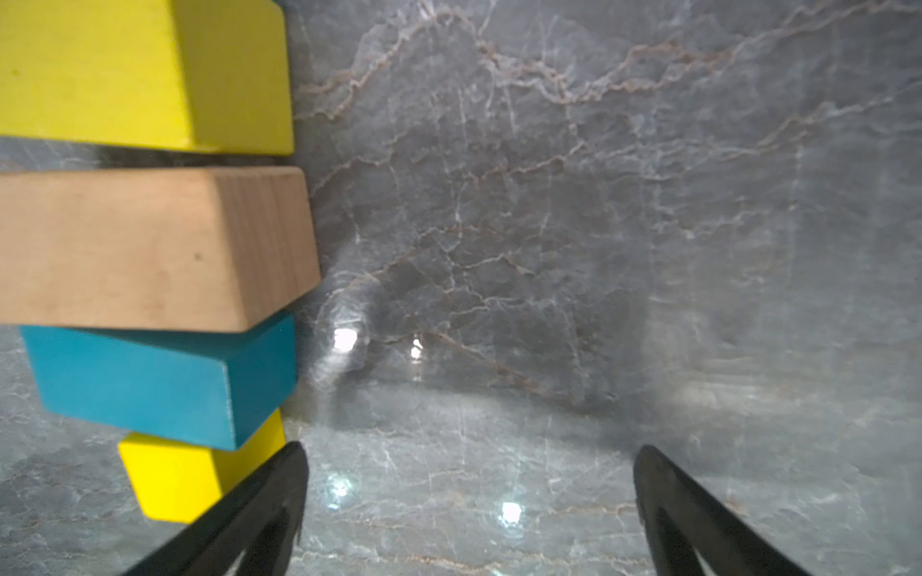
(1) need to line the fingers up with the yellow cube at pixel column 136, row 73, which way, left or right?
Solution: Left.
